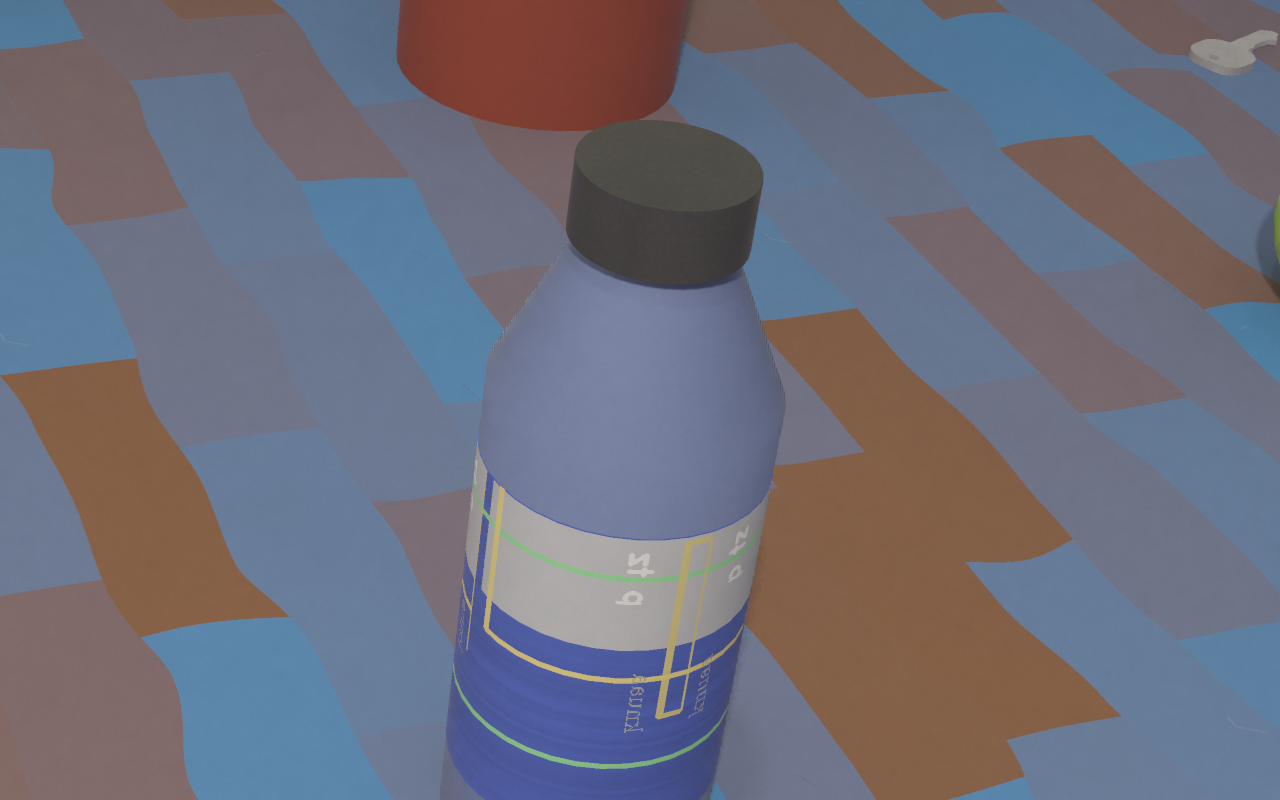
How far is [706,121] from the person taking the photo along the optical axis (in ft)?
2.269

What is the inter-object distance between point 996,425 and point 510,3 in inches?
7.29

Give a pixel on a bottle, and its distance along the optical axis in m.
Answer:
(619, 487), 0.377 m

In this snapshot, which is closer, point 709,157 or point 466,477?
point 709,157

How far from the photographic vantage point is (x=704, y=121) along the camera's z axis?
0.691 meters

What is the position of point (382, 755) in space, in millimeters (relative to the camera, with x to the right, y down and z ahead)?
(-49, 67, 451)

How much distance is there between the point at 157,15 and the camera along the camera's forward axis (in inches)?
27.71

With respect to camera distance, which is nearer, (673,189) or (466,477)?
(673,189)

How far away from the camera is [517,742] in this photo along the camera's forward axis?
0.411 metres

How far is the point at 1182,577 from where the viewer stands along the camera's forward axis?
1.747 feet

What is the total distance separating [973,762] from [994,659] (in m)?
0.034

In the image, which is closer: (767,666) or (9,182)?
(767,666)

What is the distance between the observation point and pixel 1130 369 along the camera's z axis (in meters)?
0.605

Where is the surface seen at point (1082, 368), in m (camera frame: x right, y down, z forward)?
(0.112, -0.008, 0.603)

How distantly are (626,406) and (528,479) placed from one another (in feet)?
0.073

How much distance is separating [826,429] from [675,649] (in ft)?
0.568

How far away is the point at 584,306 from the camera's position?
37.5 cm

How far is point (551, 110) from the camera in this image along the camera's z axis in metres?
0.671
